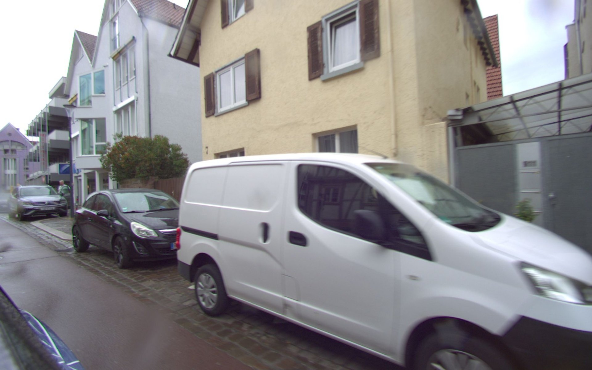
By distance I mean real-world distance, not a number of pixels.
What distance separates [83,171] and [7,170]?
144ft

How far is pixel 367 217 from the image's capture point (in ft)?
12.1

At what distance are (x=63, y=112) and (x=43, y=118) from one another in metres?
3.28

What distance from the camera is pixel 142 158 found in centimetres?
1497

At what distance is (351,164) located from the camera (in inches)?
97.0

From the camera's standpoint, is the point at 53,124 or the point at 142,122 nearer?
the point at 142,122

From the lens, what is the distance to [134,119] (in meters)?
19.9

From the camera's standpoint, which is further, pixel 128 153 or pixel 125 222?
pixel 128 153

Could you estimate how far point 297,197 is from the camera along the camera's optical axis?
2.75m

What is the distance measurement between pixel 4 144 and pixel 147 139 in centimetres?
6016

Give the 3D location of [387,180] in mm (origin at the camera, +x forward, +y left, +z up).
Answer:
(2494, -779, 29)

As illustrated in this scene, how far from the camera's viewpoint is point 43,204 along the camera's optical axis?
571 inches

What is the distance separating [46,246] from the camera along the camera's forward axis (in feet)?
25.7

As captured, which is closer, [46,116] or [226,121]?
[226,121]

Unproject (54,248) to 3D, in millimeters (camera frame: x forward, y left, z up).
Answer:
(7597, 5852, -1559)

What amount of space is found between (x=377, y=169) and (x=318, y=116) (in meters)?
5.81

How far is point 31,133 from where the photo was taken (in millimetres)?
41145

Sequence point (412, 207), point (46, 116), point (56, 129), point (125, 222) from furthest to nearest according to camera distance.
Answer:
point (56, 129)
point (46, 116)
point (125, 222)
point (412, 207)

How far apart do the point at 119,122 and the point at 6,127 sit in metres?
52.4

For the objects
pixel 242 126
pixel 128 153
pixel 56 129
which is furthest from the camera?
pixel 56 129

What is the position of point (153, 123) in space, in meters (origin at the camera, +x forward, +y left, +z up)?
(18.88, 8.49, 3.61)

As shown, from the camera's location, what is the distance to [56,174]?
33144mm

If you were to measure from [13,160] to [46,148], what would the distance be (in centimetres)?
3102
